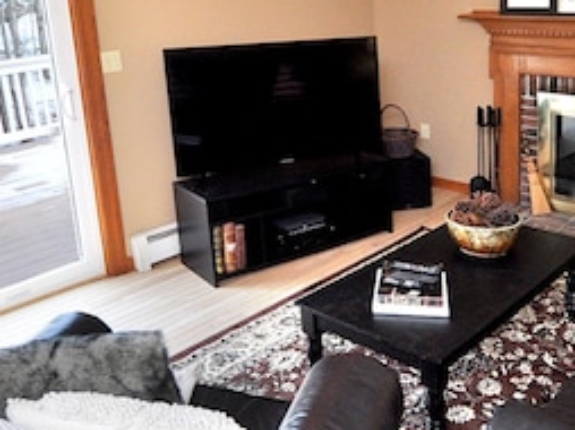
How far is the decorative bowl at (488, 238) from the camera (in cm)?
272.4
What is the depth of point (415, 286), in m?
2.46
